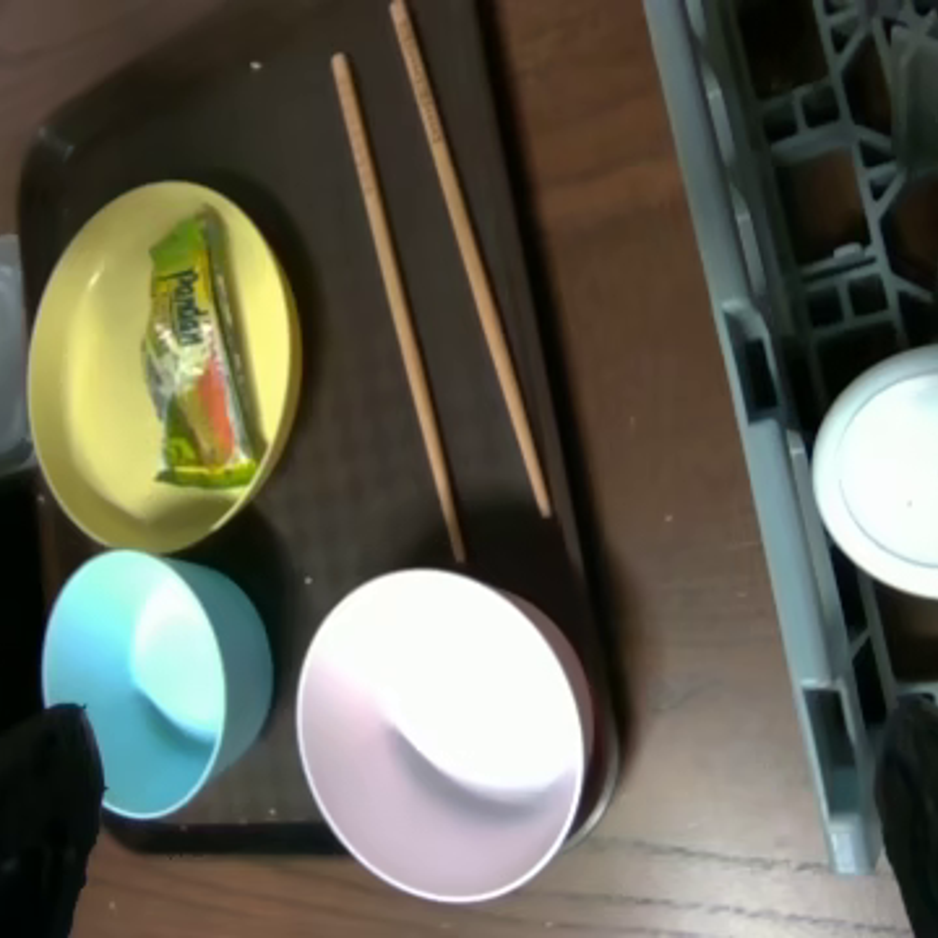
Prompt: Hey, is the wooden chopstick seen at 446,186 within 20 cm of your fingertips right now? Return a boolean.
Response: False

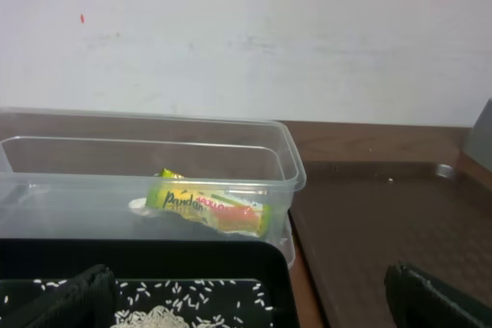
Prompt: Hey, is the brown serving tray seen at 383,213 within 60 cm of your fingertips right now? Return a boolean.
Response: True

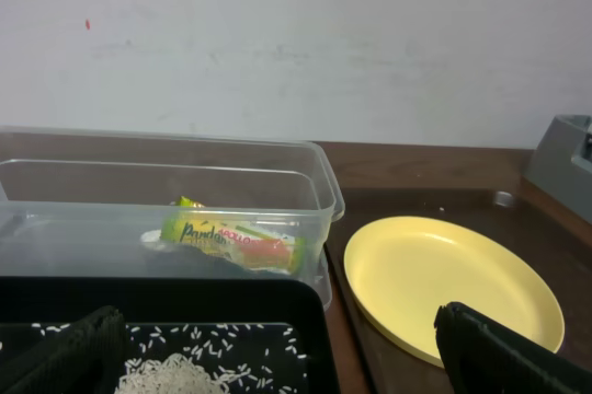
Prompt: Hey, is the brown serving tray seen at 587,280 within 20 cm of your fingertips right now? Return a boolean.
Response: False

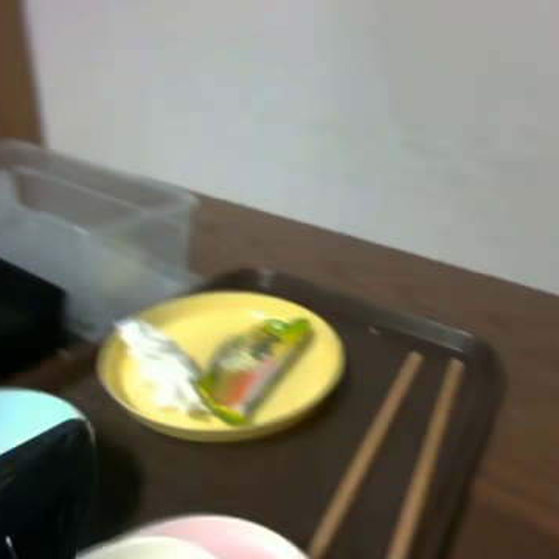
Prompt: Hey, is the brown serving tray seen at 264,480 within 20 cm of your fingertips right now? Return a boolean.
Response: False

